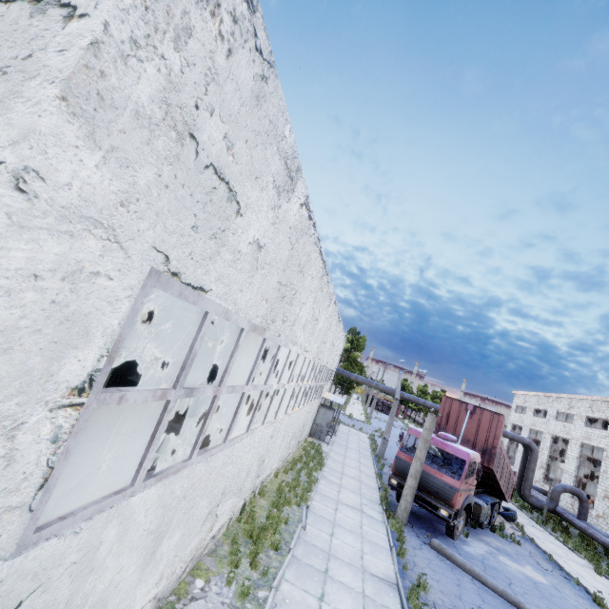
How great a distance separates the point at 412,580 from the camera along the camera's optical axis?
9.02 m

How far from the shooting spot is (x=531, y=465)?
23.4 meters

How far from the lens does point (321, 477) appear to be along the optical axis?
14.7m

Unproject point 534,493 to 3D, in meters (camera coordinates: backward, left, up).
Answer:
(-26.30, -19.85, -16.31)

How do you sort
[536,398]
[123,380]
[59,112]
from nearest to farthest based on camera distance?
[59,112] → [123,380] → [536,398]

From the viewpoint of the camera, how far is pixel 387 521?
1248cm

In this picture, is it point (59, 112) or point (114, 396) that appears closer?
point (59, 112)

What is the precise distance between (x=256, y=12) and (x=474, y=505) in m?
19.1

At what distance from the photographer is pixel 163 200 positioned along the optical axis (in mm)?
2641

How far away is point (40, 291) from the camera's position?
193 centimetres

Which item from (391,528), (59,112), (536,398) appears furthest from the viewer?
(536,398)

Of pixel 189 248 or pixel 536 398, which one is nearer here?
pixel 189 248

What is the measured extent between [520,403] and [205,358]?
1718 inches

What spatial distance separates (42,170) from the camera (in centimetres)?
174

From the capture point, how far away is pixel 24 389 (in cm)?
203

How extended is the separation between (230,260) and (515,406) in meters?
51.1

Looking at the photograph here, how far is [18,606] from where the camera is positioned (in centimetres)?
253

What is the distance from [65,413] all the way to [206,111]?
2821 mm

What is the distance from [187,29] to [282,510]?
434 inches

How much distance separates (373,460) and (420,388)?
192 ft

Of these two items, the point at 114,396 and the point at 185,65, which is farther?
the point at 114,396

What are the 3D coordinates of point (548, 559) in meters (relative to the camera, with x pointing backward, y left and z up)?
(-14.85, -11.90, -12.46)

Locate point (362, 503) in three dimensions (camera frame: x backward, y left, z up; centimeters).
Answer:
(-1316, -249, -861)
